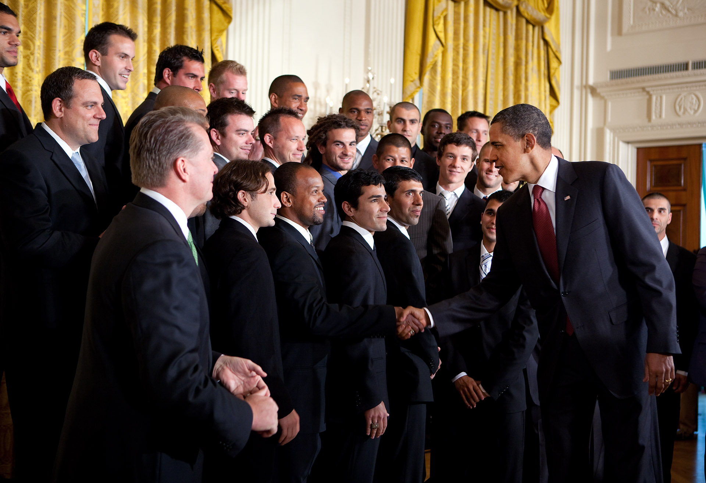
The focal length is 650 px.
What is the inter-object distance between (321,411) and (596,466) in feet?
4.29

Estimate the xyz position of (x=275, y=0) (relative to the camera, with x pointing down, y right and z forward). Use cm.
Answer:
(-241, -77, 652)

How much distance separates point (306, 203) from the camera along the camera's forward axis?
2838 mm

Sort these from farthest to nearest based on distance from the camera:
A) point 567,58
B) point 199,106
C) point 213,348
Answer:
point 567,58, point 199,106, point 213,348

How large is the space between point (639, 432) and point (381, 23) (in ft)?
20.1

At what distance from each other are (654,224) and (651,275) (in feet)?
7.90

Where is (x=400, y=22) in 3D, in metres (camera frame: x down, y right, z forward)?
(-2.62, 0.57, 7.79)

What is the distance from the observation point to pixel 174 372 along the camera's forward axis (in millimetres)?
1512

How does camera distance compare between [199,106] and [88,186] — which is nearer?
[88,186]

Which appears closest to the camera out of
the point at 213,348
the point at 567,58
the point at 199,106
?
the point at 213,348

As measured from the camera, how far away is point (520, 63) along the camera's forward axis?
892 centimetres

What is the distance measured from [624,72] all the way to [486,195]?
5669 mm

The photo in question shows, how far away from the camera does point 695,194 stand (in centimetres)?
866

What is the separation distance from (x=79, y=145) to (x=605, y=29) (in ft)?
27.6

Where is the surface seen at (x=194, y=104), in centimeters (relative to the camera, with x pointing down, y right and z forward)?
(-69, -80, 329)

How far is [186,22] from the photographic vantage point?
570 centimetres

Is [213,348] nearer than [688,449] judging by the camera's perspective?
Yes

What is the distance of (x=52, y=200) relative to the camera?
2529mm

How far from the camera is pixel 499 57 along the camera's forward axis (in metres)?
8.80

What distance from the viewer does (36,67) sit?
192 inches

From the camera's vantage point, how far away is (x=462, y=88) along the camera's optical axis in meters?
8.39

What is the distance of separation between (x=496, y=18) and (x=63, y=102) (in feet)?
23.5
